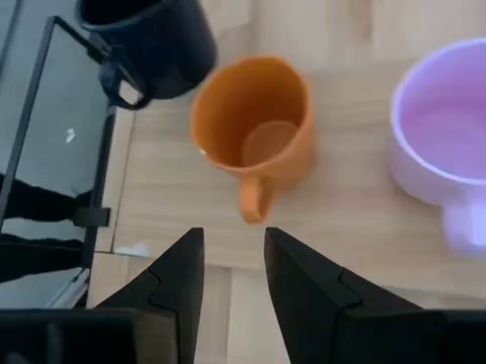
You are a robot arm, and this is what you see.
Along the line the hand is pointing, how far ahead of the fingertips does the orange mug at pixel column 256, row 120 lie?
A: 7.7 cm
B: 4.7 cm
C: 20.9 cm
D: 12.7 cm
C: 20.9 cm
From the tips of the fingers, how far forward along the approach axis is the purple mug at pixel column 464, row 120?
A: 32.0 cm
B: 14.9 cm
B: 14.9 cm
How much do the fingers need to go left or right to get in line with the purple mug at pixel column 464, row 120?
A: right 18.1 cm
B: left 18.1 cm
A: right 18.1 cm
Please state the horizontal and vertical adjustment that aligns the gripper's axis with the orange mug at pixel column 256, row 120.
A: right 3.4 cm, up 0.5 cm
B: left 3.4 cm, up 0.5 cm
A: right 3.4 cm, up 0.5 cm
